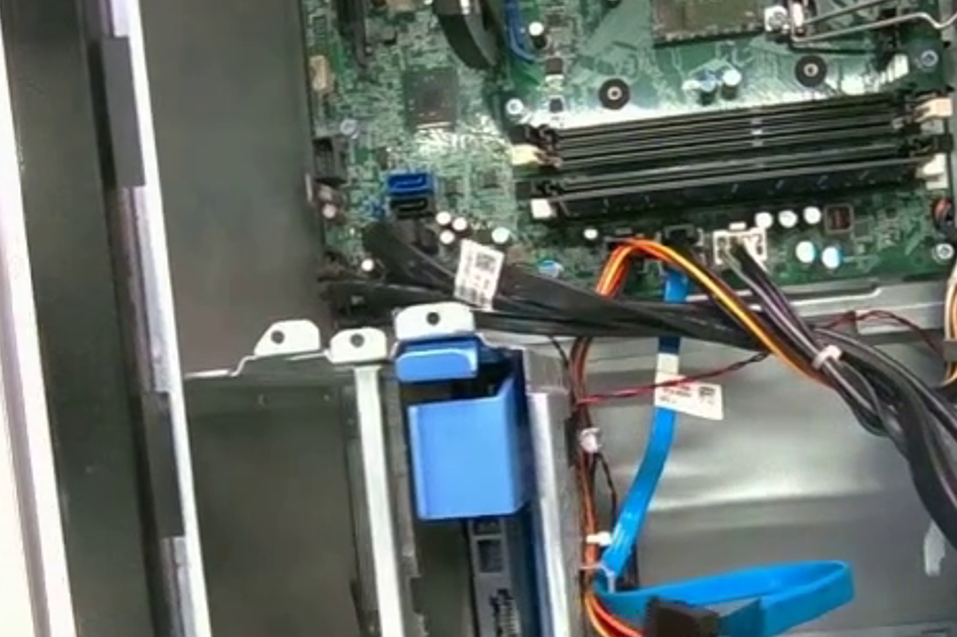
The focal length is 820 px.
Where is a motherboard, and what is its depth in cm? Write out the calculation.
Location: (548, 89)
Edge pixels: (313, 101), (949, 101)
Apparent size = 949 - 313 = 636 px
True size ≈ 24.2 cm
Distance from the camera = focal length × true size / apparent size = 820 × 24.2 / 636 = 31.2 cm
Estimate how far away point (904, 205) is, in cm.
31.2
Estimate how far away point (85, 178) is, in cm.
17.1
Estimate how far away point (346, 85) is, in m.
0.325
